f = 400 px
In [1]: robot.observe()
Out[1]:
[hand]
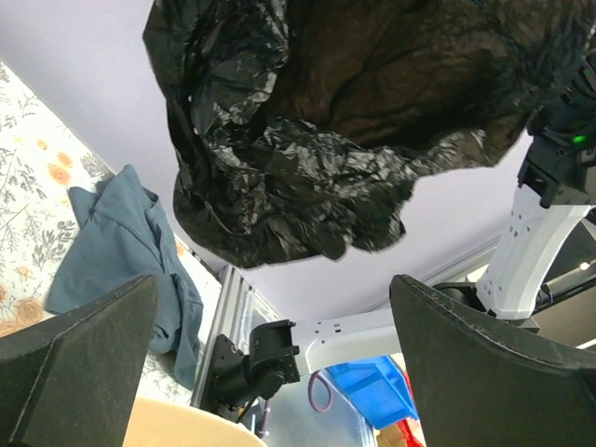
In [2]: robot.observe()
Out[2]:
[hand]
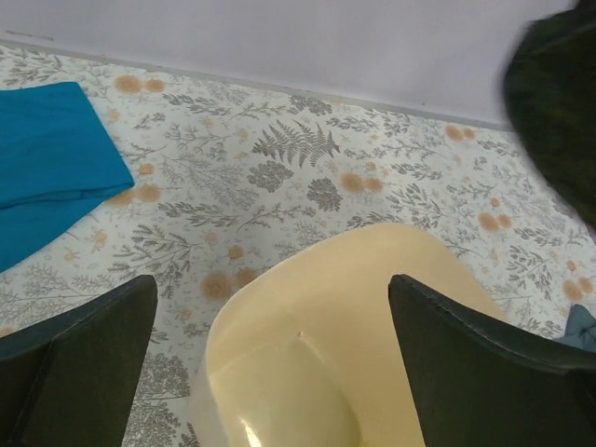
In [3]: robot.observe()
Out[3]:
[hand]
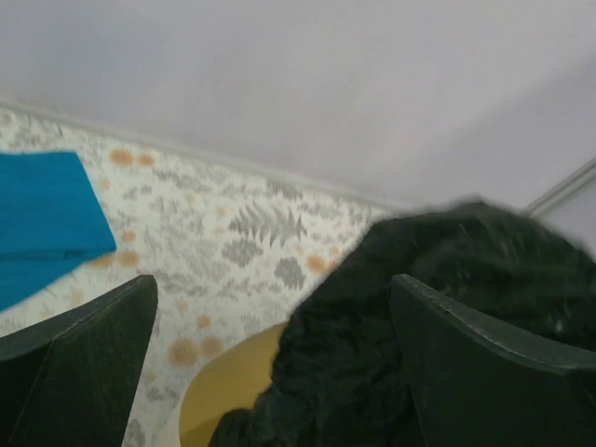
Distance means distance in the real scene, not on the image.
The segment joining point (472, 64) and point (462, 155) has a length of 21.4 cm.
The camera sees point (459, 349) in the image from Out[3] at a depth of 9.5 cm.
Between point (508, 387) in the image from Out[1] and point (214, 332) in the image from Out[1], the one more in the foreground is point (508, 387) in the image from Out[1].
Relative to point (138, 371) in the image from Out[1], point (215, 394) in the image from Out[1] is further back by 45.8 cm.
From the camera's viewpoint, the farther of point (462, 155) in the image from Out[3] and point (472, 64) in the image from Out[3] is point (462, 155) in the image from Out[3].
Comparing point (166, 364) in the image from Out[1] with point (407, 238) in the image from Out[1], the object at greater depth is point (407, 238) in the image from Out[1].
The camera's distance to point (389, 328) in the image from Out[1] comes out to 54.2 cm.
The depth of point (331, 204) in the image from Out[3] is 83.9 cm.
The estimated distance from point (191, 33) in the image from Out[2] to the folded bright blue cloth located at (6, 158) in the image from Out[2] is 32.5 cm.
